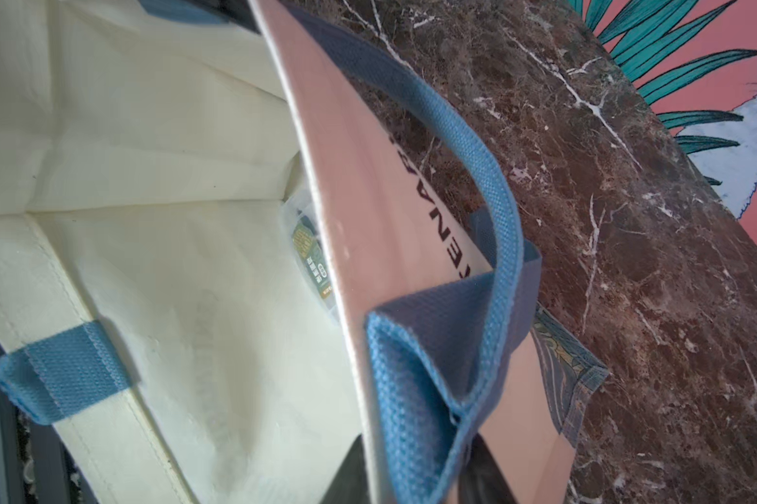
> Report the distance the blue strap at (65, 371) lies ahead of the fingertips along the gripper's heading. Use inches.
2.6 inches along the approach axis.
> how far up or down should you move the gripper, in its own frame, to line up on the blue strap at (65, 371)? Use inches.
Move 1.5 inches down.
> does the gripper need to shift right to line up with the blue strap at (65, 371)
No
